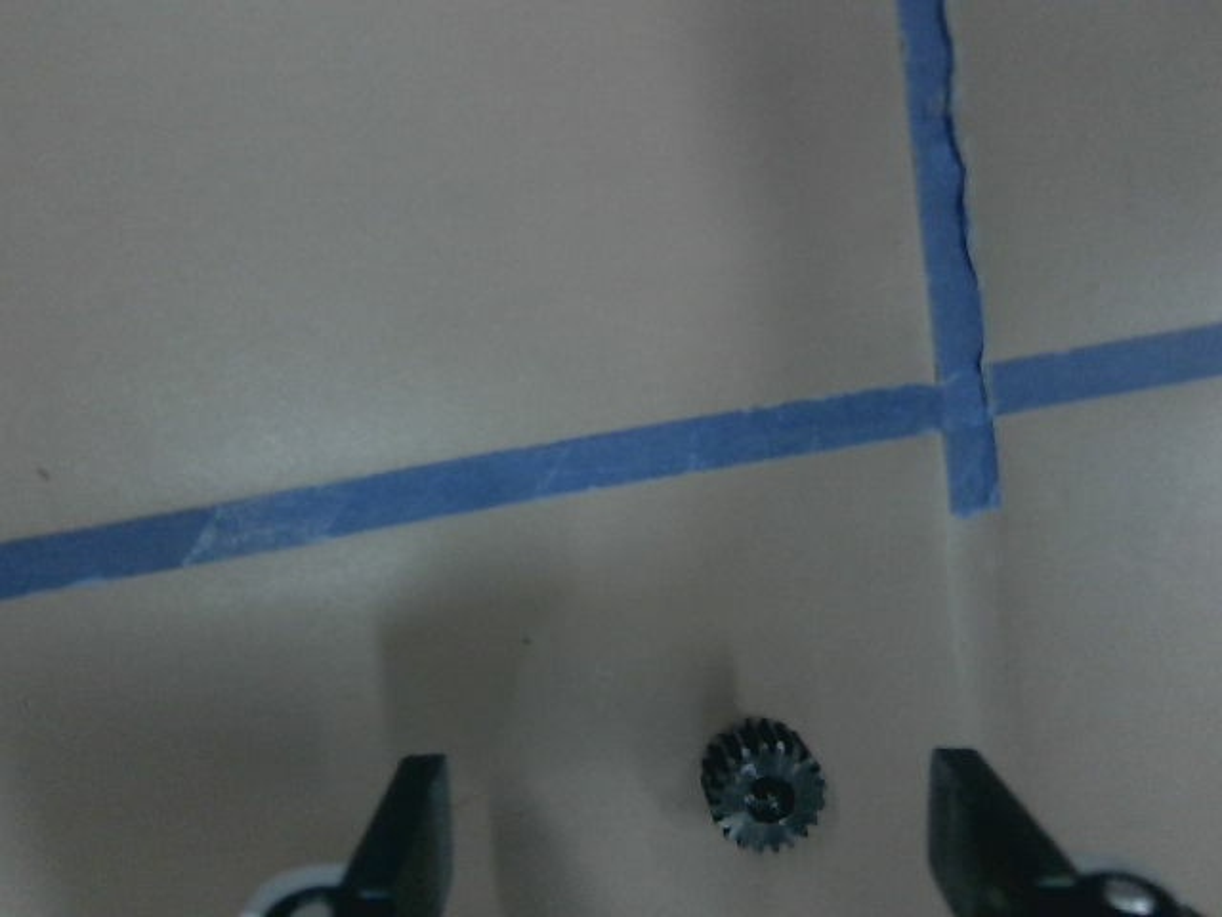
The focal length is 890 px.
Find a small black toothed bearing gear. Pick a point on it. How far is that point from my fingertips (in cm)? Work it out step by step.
Where the fingertips would meet: pixel (684, 779), depth ≈ 16.0 cm
Small black toothed bearing gear: pixel (760, 778), depth ≈ 16.4 cm
Ahead = object depth - fingertip depth = 16.4 - 16.0 = 0.4 cm
Right of the fingertips ≈ 1.4 cm
Down from the fingertips ≈ 0.1 cm
Total distance = √(ahead² + right² + down²) = √(0.4² + 1.4² + 0.1²) = 1.5 cm
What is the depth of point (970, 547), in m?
0.170
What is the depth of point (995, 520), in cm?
16.9
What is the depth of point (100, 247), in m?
0.150
